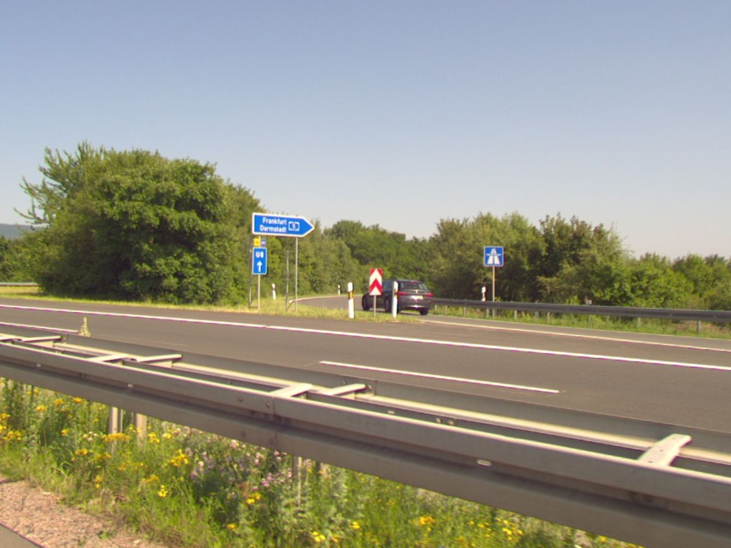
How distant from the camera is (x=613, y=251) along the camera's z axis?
2973 centimetres

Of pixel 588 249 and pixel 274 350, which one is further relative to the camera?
pixel 588 249

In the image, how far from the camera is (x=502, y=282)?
3843cm

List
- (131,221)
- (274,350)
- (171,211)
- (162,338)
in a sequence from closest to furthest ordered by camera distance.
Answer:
(274,350)
(162,338)
(131,221)
(171,211)

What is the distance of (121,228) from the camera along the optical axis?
33135 millimetres

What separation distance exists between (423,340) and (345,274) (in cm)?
6227

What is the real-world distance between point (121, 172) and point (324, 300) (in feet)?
94.1

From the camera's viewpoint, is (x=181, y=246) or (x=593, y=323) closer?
(x=593, y=323)

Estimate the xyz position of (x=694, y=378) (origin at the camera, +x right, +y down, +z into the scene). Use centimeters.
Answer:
(453, 140, 981)

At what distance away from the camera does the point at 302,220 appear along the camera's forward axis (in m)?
24.3

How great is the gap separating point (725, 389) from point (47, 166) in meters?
46.4

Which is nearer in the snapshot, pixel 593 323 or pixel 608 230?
pixel 593 323

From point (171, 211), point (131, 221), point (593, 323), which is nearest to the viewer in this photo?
point (593, 323)

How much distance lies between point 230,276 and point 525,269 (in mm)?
14827

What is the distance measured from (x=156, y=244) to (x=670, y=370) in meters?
25.3

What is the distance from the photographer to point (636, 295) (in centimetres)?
2838

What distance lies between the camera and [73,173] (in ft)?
152

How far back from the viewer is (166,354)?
12344mm

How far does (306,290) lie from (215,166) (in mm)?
36542

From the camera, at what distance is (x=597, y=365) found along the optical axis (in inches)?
440

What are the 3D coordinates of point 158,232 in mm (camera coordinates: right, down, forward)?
(-9495, -1860, 30039)

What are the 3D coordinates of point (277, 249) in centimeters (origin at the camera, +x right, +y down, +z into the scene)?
(-849, -233, 6388)

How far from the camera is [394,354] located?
1216cm
